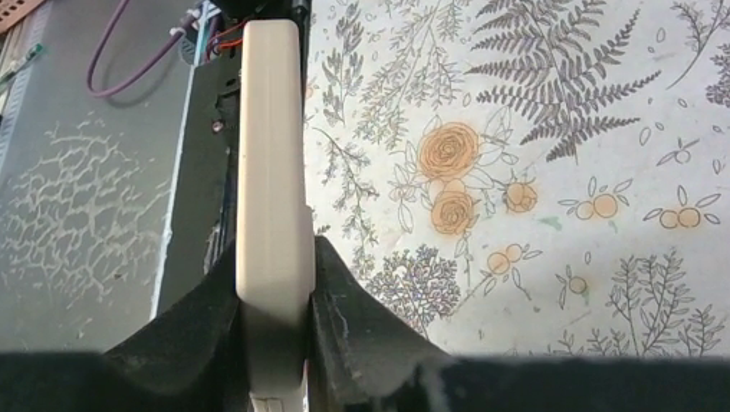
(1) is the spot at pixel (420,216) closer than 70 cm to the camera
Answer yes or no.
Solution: Yes
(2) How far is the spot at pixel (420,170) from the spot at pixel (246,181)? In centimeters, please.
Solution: They're about 29.2 cm apart.
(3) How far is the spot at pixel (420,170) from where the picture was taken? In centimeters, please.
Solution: Maybe 39.7 cm.
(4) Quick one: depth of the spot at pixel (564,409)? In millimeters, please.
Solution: 35 mm, roughly.
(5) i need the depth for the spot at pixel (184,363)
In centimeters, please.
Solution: 7.3 cm from the camera.
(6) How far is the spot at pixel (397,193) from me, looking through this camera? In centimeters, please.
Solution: Roughly 40.0 cm.
